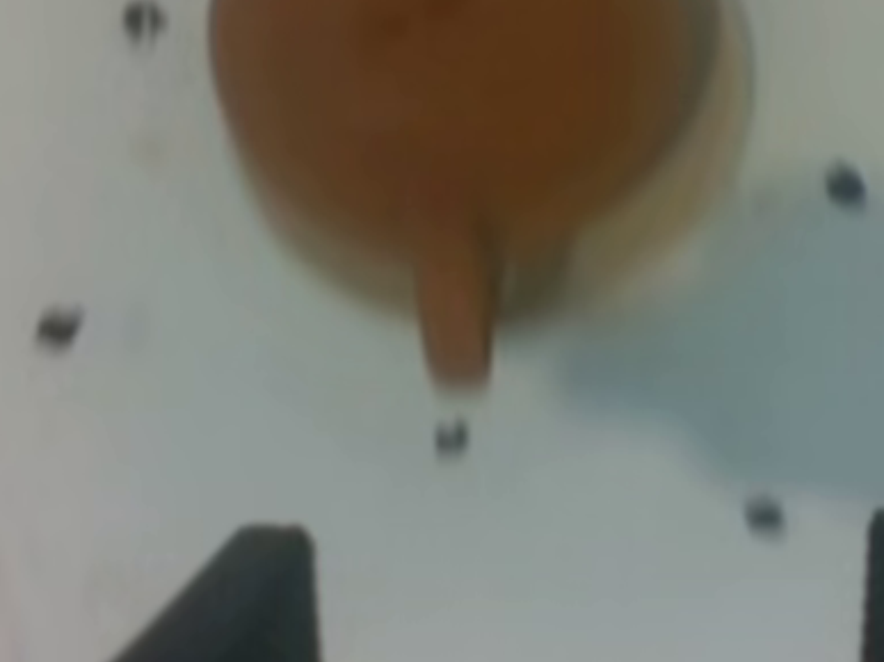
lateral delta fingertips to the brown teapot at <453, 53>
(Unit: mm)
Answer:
16 mm to the left
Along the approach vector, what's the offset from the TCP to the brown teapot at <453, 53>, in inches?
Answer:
4.8 in
